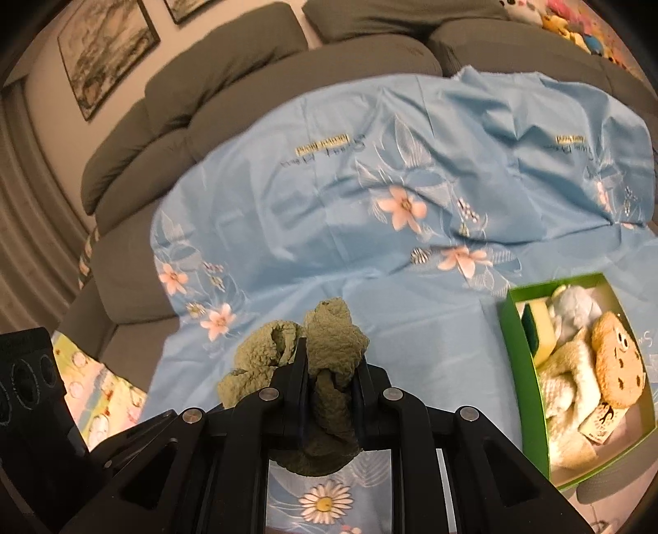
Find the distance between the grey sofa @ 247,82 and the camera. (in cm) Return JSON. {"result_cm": 48.7}
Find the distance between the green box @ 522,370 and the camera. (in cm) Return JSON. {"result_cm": 22.3}
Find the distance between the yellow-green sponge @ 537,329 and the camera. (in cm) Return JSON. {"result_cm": 20.4}
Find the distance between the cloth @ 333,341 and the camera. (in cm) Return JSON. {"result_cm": 10.0}
